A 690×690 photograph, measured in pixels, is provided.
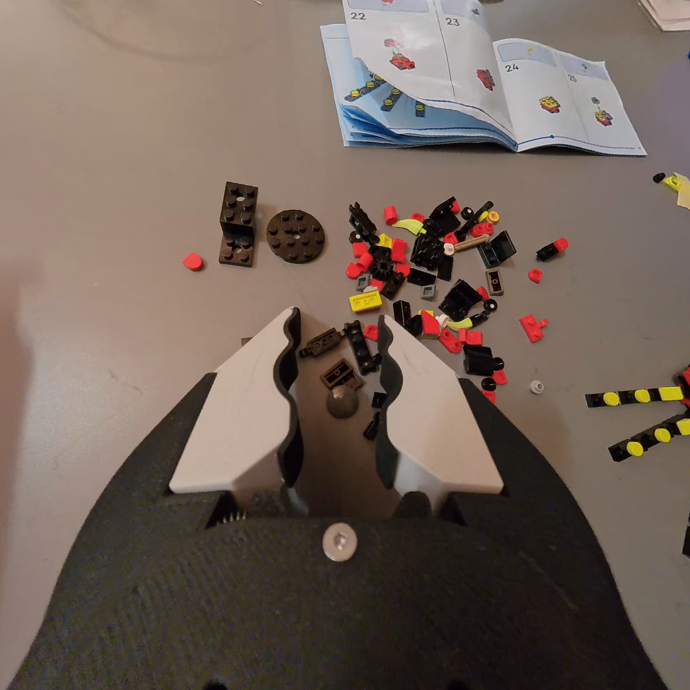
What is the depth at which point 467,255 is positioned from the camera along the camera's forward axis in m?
0.186

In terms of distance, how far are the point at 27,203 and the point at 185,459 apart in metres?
0.165

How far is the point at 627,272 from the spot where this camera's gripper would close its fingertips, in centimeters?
21.7

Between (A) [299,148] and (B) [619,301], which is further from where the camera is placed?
(B) [619,301]

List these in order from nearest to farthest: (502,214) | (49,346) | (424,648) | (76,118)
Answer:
(424,648)
(49,346)
(76,118)
(502,214)

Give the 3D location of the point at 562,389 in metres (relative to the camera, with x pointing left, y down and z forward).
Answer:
(-0.132, 0.027, 0.176)

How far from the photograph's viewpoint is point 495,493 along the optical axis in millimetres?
62

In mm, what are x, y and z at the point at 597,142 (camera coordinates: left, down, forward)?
(-205, -165, 235)

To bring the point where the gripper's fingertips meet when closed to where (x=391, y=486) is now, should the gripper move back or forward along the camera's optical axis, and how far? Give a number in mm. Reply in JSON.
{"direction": "back", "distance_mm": 75}

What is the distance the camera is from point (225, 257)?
0.490 feet

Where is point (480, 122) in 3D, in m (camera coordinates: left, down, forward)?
(-0.091, -0.151, 0.196)

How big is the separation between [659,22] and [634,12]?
30mm

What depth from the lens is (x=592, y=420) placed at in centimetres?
17.5

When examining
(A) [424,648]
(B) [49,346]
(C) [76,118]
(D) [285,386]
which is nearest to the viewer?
(A) [424,648]

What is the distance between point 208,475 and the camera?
0.212 feet

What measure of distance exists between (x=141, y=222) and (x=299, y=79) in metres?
0.141

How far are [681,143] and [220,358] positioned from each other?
1.412ft

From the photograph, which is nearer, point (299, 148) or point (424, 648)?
point (424, 648)

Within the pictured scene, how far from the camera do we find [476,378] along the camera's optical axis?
166 mm

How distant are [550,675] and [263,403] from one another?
0.072 m

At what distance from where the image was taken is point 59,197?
143mm

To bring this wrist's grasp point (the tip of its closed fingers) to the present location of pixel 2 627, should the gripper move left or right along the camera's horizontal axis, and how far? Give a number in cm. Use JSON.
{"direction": "left", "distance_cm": 12.3}

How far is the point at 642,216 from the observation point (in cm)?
22.9

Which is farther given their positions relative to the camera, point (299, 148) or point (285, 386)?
point (299, 148)

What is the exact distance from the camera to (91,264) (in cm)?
13.9

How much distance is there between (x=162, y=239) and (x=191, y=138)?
0.218 feet

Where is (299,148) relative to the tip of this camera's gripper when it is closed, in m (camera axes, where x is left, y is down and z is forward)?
(0.028, -0.107, 0.026)
